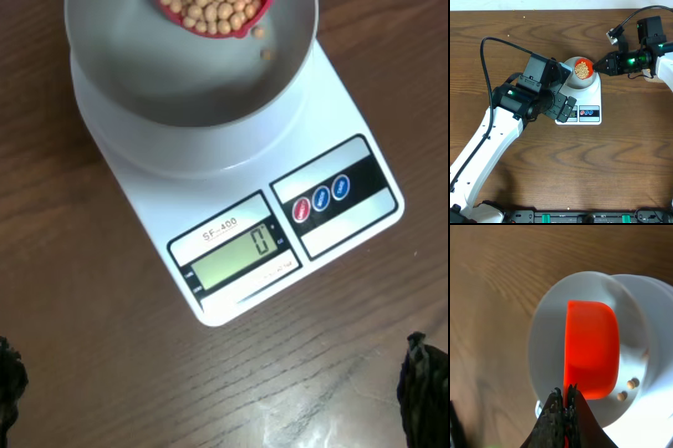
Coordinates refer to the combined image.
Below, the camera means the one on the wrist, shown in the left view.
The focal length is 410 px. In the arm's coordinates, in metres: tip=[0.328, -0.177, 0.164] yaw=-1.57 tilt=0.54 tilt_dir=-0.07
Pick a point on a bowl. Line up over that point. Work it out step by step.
Bowl: pixel (184, 101)
Where the gripper would land: (200, 300)
Gap right in the image ≈ -0.011 m
Gap up in the image ≈ 0.113 m
Image right, in the arm's axes = (cos(yaw), sin(yaw)) = (cos(-1.57), sin(-1.57)) = (0.001, -1.000)
Image up, in the arm's axes = (-sin(yaw), cos(yaw)) = (1.000, 0.001)
Move = gap right · image right + gap up · image up = -0.011 · (0.001, -1.000) + 0.113 · (1.000, 0.001) = (0.113, 0.011) m
Goal = tip + move = (0.328, -0.177) + (0.113, 0.011) = (0.441, -0.166) m
Distance to move = √(0.113² + 0.011²) = 0.114 m
Lined up to begin with (within 0.02 m)? 0.114 ≥ 0.02, so no
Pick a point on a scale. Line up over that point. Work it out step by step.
Scale: pixel (303, 236)
Where the gripper would land: (200, 300)
Gap right in the image ≈ 0.064 m
Gap up in the image ≈ 0.039 m
Image right, in the arm's axes = (cos(yaw), sin(yaw)) = (cos(-1.57), sin(-1.57)) = (0.001, -1.000)
Image up, in the arm's axes = (-sin(yaw), cos(yaw)) = (1.000, 0.001)
Move = gap right · image right + gap up · image up = 0.064 · (0.001, -1.000) + 0.039 · (1.000, 0.001) = (0.039, -0.064) m
Goal = tip + move = (0.328, -0.177) + (0.039, -0.064) = (0.367, -0.241) m
Distance to move = √(0.039² + (-0.064)²) = 0.075 m
Lined up to begin with (within 0.02 m)? 0.075 ≥ 0.02, so no
